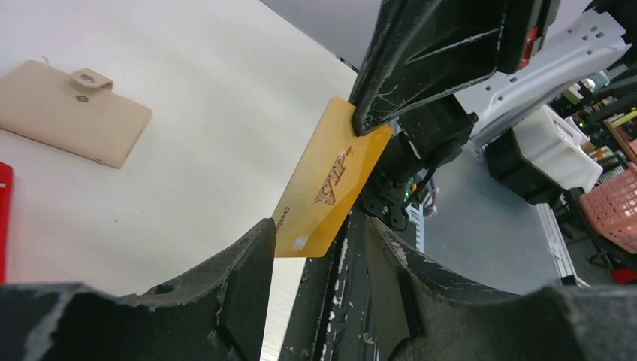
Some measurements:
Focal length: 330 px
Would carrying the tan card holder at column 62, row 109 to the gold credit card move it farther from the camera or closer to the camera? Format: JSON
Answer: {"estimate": "closer"}
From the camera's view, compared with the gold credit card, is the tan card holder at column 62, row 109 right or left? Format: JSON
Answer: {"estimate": "left"}
